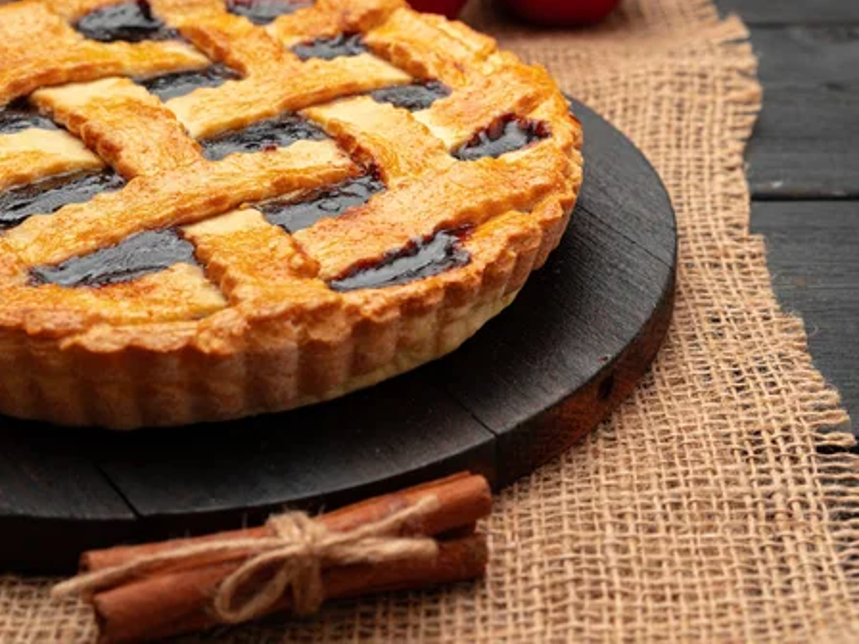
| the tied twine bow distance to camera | 0.54 metres. |
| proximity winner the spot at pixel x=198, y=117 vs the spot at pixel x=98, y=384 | The spot at pixel x=98, y=384. |
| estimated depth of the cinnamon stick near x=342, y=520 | 0.55 metres. |
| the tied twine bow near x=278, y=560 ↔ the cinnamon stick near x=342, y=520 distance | 0.02 metres. |
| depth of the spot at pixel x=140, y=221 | 0.62 metres. |
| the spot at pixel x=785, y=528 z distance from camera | 0.59 metres. |
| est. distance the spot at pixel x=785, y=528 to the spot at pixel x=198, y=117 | 0.22 metres. |
